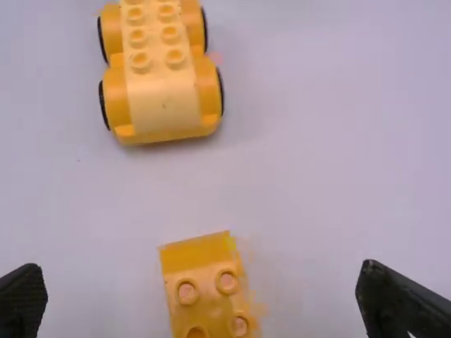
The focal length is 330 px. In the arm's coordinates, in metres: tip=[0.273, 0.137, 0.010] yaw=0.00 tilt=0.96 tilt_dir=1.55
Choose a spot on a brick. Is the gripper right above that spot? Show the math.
Brick: pixel (211, 293)
Going straight down, the gripper lands at: (198, 291)
Gap right in the picture ≈ 0.005 m
Gap up in the picture ≈ -0.001 m
Picture right, in the arm's axes = (cos(yaw), sin(yaw)) = (cos(0.00), sin(0.00)) = (1.000, 0.000)
Picture up, in the arm's axes = (-sin(yaw), cos(yaw)) = (0.000, 1.000)
Move = gap right × picture right + gap up × picture up = 0.005 × (1.000, 0.000) + (-0.001) × (0.000, 1.000) = (0.005, -0.001) m
Goal = tip + move = (0.273, 0.137) + (0.005, -0.001) = (0.278, 0.136) m
Distance to move = √(0.005² + (-0.001)²) = 0.005 m
Lined up (within 0.02 m)? 0.005 < 0.02, so yes
